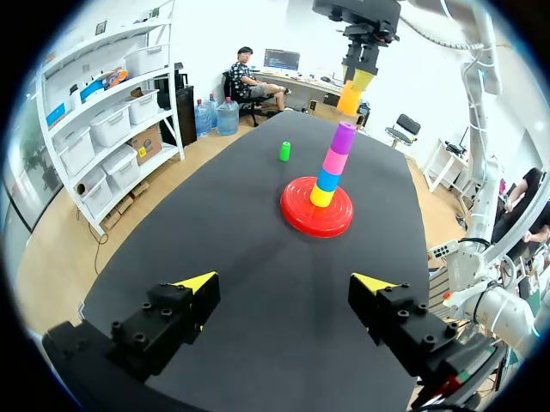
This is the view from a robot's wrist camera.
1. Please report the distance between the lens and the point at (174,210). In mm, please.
Somewhere near 356 mm.
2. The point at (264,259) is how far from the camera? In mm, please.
321 mm from the camera.
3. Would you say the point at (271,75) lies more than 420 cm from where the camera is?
no
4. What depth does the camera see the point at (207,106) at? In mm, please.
Estimated at 1705 mm.
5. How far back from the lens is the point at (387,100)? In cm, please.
Somewhere near 199.9 cm.
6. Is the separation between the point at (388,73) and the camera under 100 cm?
no
